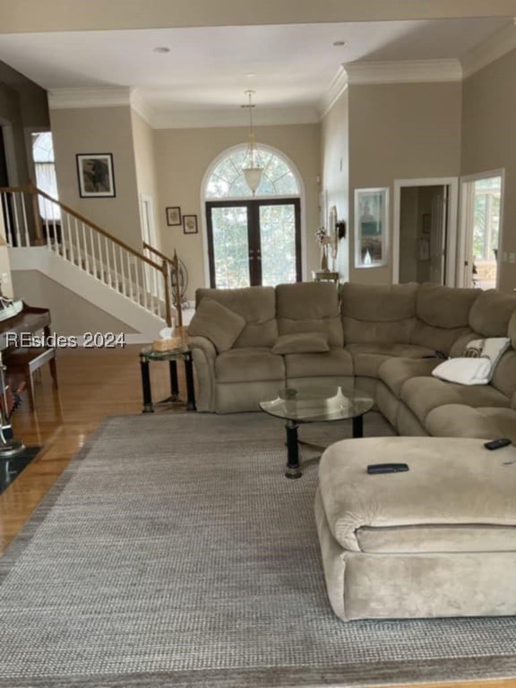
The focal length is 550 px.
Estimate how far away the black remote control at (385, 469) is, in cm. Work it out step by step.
Edges: (366, 469), (408, 467)
Actual size across the view ~ 17.1 cm
Apparent size = sqrt((408 - 366)**2 + (469 - 467)**2) = 42 px
Distance = focal length * actual size / apparent size = 550 * 17.1 / 42 = 223.9 cm
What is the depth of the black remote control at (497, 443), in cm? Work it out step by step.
Edges: (484, 447), (511, 440)
Actual size across the view ~ 12.4 cm
Apparent size = sqrt((511 - 484)**2 + (447 - 440)**2) = 28 px
Distance = focal length * actual size / apparent size = 550 * 12.4 / 28 = 243.6 cm
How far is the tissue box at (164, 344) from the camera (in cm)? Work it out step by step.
Edges: (152, 347), (180, 343)
Actual size across the view ~ 24.0 cm
Apparent size = sqrt((180 - 152)**2 + (347 - 343)**2) = 28 px
Distance = focal length * actual size / apparent size = 550 * 24.0 / 28 = 471.4 cm
